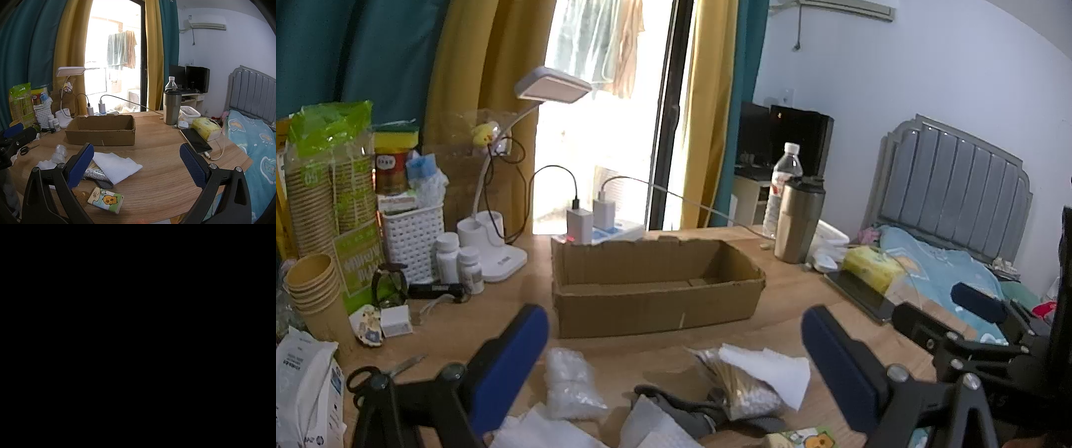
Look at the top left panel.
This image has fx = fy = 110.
- Camera distance of the empty cardboard box @ (101,131)?
[1] 211 mm
[2] 324 mm
[3] 137 mm
- 2
- i need the depth for the steel tumbler @ (171,108)
[1] 737 mm
[2] 469 mm
- 2
- The surface at (56,117) or the surface at (205,87), which one's closer?
[1] the surface at (56,117)
[2] the surface at (205,87)
- 1
- Depth-wise, how much farther is the surface at (95,114) than the surface at (88,128)?
[1] 187 mm
[2] 122 mm
- 2
